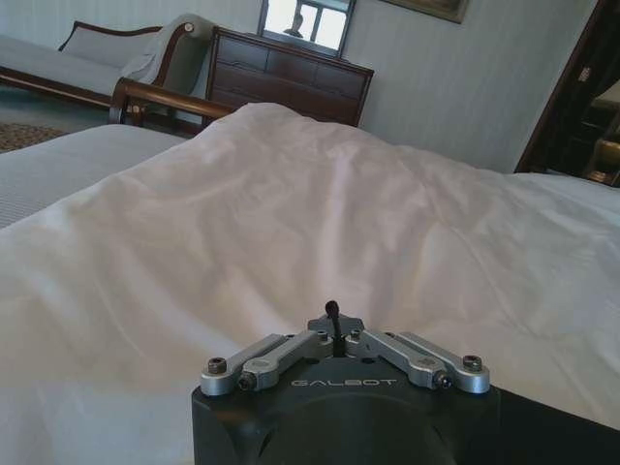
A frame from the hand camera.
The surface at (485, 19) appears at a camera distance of 302cm.
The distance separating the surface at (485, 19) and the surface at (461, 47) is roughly 26cm.
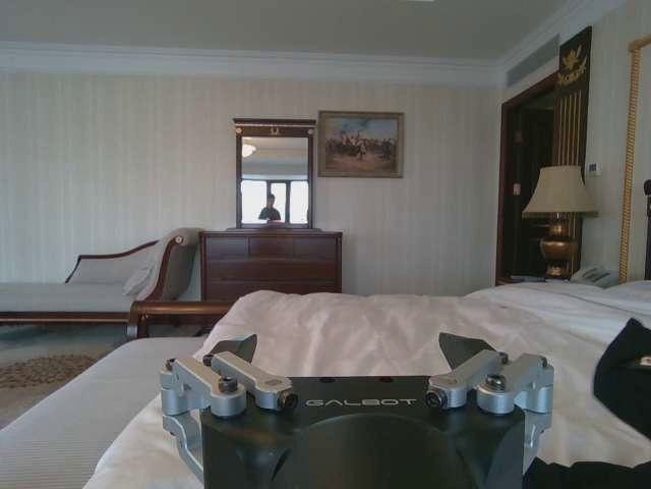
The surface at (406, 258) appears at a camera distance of 388cm.
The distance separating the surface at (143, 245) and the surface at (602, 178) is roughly 364cm.
